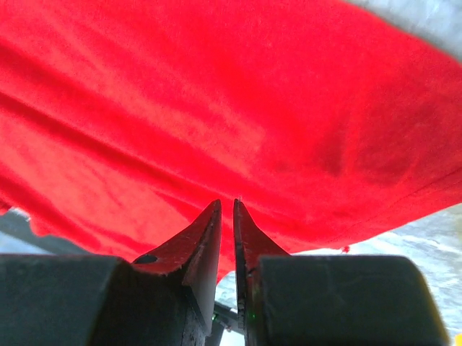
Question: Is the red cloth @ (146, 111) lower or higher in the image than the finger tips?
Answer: higher

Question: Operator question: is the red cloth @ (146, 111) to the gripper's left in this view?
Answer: yep

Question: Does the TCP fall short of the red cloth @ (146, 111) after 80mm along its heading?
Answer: nope

